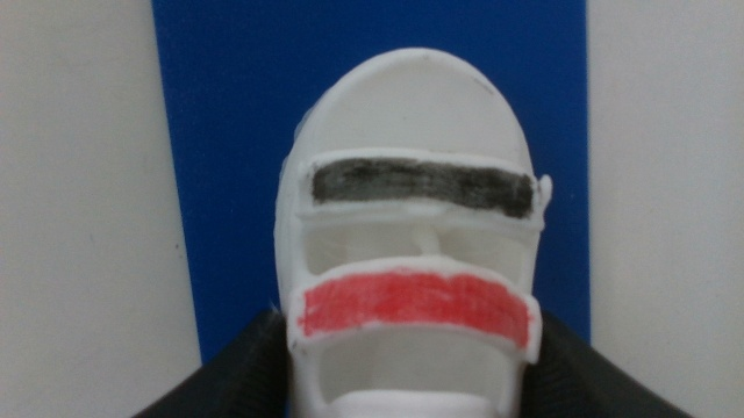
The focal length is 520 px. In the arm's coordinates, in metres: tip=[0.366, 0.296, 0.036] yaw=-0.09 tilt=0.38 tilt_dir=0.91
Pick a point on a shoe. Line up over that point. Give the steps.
Shoe: at (413, 245)
Spot straight below the gripper: (396, 353)
Offset right in the image ≈ -0.004 m
Offset up in the image ≈ 0.028 m
Image right, in the arm's axes = (cos(yaw), sin(yaw)) = (cos(-0.09), sin(-0.09)) = (0.996, -0.090)
Image up, in the arm's axes = (-sin(yaw), cos(yaw)) = (0.090, 0.996)
Move = offset right × image right + offset up × image up = -0.004 × (0.996, -0.090) + 0.028 × (0.090, 0.996) = (-0.001, 0.028) m
Target = tip + move = (0.366, 0.296) + (-0.001, 0.028) = (0.365, 0.324) m
Length of the move = √((-0.001)² + 0.028²) = 0.028 m
Lined up to begin with (within 0.02 m)? 0.028 ≥ 0.02, so no
